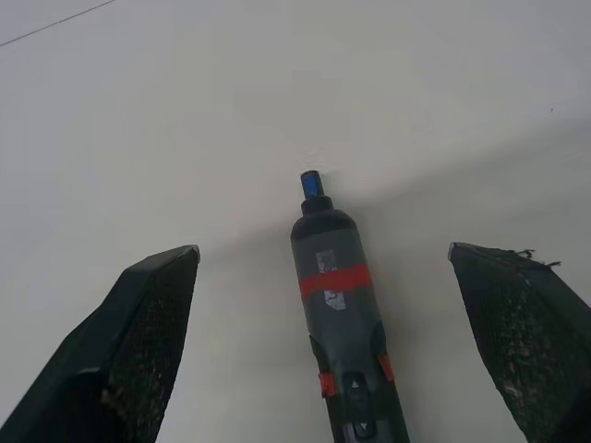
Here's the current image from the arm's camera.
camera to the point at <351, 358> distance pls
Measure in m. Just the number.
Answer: 0.144
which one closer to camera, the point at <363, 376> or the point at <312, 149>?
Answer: point at <363, 376>
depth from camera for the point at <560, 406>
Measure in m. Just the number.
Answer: 0.061
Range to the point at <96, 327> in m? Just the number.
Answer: 0.060
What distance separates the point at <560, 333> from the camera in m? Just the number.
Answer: 0.060
